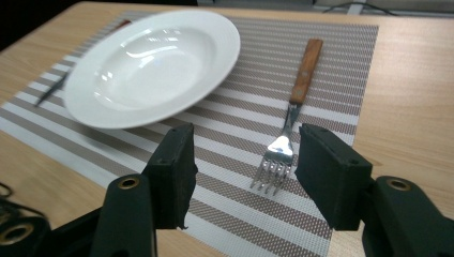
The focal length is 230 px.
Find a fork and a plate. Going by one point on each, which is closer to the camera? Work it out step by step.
Fork: at (274, 167), depth ≈ 18.7 cm
Plate: at (150, 71), depth ≈ 29.9 cm
Compare the depths: 18.7 < 29.9
Closer: fork
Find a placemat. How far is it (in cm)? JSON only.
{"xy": [251, 223], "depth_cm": 16.8}
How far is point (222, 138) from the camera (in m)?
0.219
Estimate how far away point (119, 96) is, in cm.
27.3
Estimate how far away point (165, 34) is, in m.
0.323
